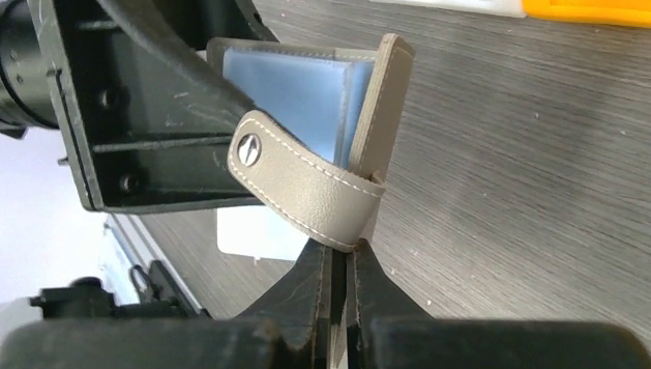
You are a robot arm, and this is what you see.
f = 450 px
Range to pixel (436, 74)? Roughly is fine. Tell me briefly. The depth is 293 mm.
Taking pixel (320, 116) as the closer one, how much farther is pixel (471, 247)? Roughly is fine. Tell me briefly. 129 mm more distance.
Distance of pixel (190, 230) from the lens? Roughly is fine. Tell me briefly. Roughly 532 mm from the viewpoint.
which is nearer, pixel (138, 205) or pixel (322, 138)
Tell me briefly. Pixel (322, 138), by the look of it.
What distance separates pixel (422, 137) from the camera? Roughly is fine. Tell me briefly. Somewhere near 297 mm.
